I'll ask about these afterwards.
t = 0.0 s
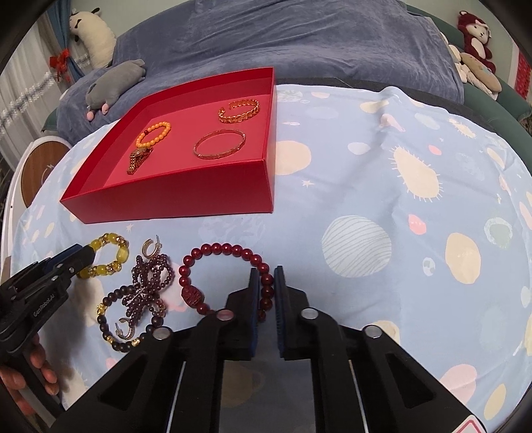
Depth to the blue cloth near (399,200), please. I'd estimate 5.3 in.
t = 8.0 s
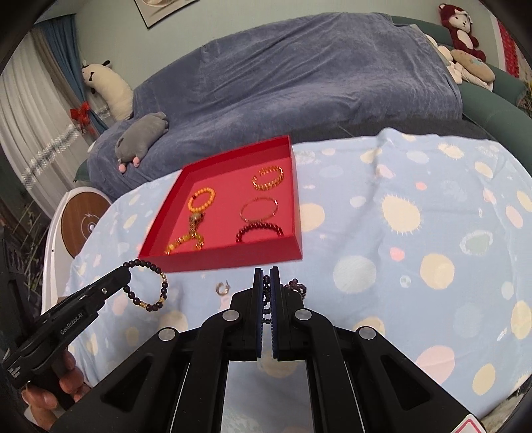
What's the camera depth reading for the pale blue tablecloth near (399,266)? Maybe 7.4 in.
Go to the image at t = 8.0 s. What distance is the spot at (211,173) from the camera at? 17.1 in or so.
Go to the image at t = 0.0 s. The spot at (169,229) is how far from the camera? Roughly 6.2 in from the viewpoint.
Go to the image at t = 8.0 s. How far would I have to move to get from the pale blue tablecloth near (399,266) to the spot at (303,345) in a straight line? Estimated: 7.0 in.
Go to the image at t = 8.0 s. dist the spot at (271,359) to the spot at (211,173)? Estimated: 15.0 in.
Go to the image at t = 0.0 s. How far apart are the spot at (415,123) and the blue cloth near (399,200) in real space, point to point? 7.1 in
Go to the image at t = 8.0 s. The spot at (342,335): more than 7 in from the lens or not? No
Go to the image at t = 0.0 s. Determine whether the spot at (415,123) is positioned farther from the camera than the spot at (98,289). Yes
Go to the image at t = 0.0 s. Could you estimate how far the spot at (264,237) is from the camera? Roughly 5.6 in.
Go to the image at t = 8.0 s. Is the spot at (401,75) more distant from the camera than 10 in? Yes
